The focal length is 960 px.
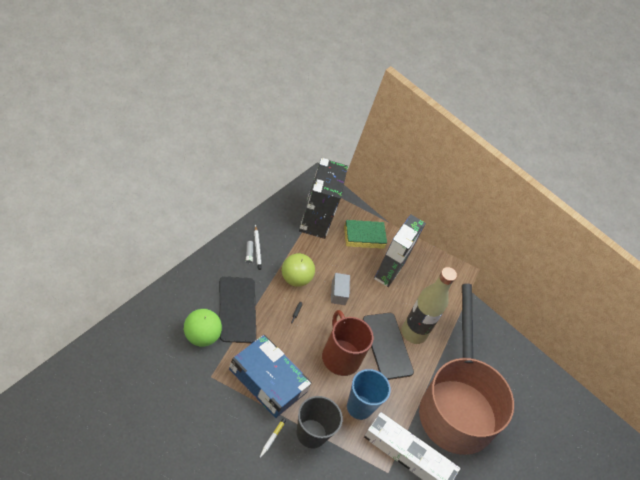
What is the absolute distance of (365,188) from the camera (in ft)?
8.379

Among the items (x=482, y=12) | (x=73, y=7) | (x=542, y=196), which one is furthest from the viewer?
(x=482, y=12)

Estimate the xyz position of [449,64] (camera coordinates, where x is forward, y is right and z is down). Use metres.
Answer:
(4.010, 0.540, -0.732)

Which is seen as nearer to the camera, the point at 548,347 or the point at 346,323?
the point at 346,323

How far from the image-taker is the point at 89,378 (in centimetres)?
185.1

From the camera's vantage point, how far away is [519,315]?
7.923 feet

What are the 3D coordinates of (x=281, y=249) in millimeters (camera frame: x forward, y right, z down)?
(2125, -85, 21)

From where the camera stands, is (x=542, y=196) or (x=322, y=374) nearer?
(x=322, y=374)

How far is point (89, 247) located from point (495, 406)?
1613 mm

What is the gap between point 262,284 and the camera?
206.1 centimetres

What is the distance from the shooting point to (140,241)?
3170 mm

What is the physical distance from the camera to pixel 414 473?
1.882 metres

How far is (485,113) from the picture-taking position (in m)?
3.886

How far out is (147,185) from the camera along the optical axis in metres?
3.308

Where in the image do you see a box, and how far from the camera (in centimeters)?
(409, 450), 186.9 centimeters

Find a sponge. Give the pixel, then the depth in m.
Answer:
(365, 234), 2.170 m

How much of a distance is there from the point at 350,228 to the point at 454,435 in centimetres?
54.0

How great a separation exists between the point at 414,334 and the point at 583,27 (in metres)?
2.781

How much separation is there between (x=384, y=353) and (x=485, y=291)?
20.92 inches
